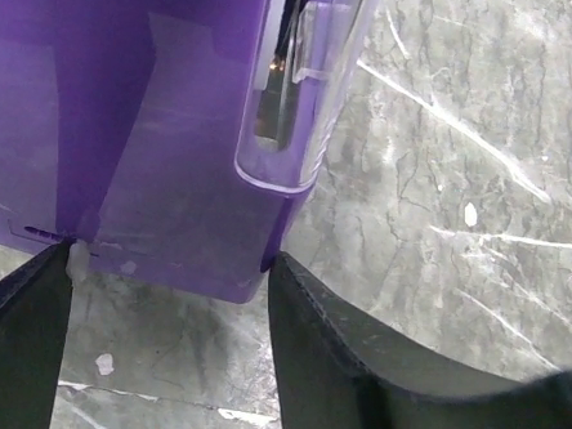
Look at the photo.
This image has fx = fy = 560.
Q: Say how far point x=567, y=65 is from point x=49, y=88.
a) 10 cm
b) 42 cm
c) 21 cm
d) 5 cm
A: c) 21 cm
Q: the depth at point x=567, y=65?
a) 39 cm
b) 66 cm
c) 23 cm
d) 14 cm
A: c) 23 cm
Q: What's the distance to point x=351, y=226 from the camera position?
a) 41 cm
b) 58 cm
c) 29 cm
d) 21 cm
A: d) 21 cm
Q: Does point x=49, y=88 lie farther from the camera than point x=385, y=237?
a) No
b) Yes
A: a) No
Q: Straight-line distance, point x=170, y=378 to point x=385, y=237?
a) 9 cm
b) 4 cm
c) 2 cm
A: a) 9 cm
